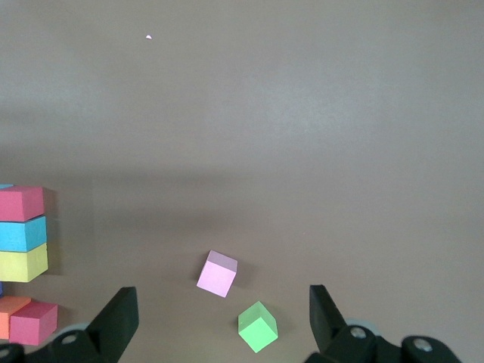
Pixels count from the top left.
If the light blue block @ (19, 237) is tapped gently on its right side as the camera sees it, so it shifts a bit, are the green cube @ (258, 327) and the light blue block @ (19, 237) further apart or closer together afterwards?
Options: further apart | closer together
further apart
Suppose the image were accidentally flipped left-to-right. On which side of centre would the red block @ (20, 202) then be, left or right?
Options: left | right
right
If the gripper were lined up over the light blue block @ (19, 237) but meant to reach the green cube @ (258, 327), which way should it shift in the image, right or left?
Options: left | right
right
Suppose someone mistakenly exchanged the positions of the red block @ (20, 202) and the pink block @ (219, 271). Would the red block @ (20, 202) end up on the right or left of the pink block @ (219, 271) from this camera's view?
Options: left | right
right
